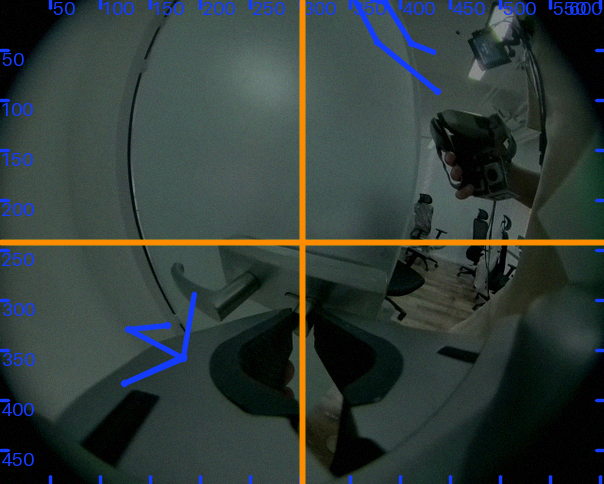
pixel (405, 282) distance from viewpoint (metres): 1.01
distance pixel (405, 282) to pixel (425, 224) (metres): 1.77
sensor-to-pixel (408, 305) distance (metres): 1.28
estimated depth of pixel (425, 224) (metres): 2.04
